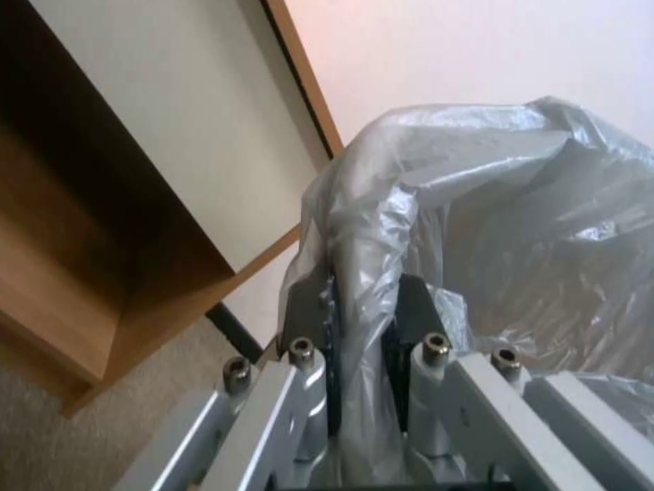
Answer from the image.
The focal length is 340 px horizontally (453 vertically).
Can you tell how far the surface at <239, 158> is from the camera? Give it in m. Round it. 0.35m
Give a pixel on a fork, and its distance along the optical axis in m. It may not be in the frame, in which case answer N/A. N/A
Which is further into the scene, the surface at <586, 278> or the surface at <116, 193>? The surface at <116, 193>
